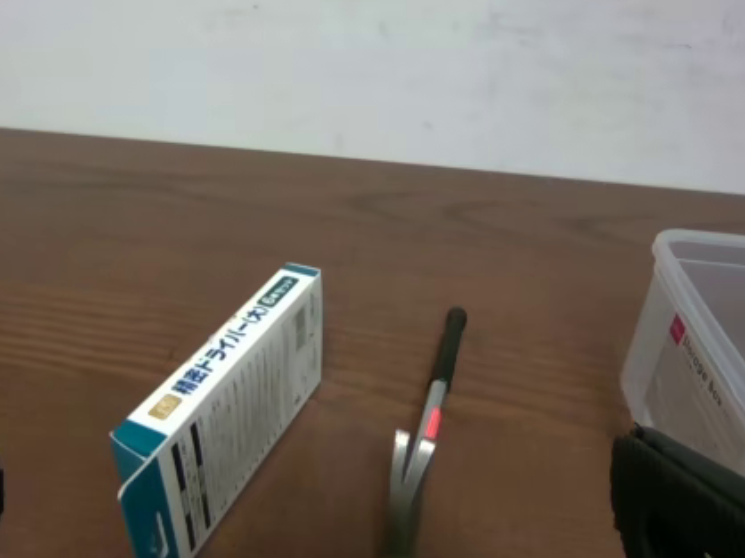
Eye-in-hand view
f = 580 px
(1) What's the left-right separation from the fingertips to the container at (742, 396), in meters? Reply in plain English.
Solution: The lateral move that lines the hand up with the container at (742, 396) is 0.153 meters to the right.
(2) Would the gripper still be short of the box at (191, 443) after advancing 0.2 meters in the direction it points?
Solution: no
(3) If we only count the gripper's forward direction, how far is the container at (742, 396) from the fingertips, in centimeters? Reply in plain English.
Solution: The fingertips would come level with the container at (742, 396) after a forward move of 9.4 centimeters.
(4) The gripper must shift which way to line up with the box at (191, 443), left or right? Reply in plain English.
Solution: To reach the box at (191, 443), the hand has to go left.
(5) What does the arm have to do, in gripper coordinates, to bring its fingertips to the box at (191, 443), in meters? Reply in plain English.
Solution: The fingertips will meet the box at (191, 443) after a gripper-frame move of 0.050 meters to the left, 0.090 meters down and 0.097 meters forward.
